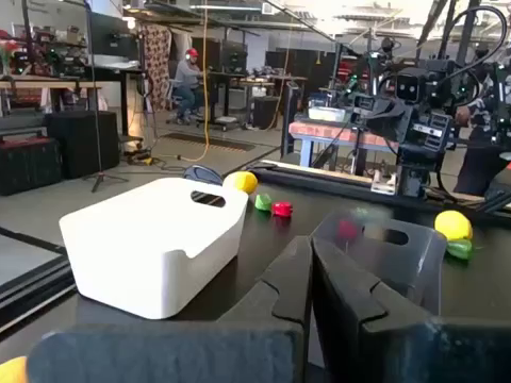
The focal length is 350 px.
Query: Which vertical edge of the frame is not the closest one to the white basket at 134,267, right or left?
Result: right
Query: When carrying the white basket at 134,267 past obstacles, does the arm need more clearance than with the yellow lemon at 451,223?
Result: yes
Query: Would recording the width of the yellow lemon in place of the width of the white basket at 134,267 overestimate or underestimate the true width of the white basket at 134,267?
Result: underestimate
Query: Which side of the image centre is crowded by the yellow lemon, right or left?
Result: right
